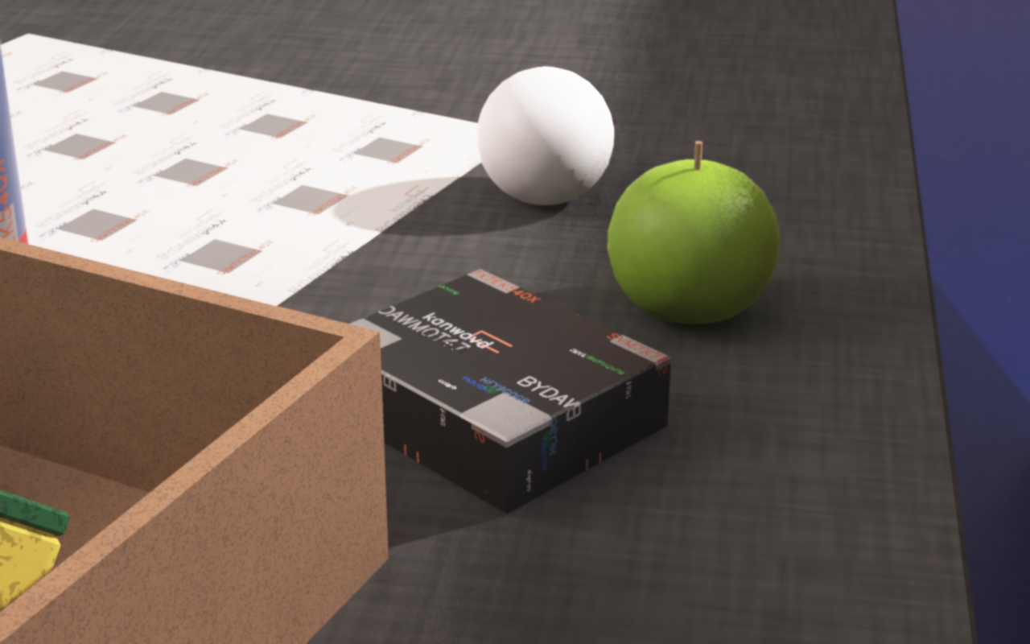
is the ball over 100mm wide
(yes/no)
no

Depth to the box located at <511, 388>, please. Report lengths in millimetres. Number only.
541

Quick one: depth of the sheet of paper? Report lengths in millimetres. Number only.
765

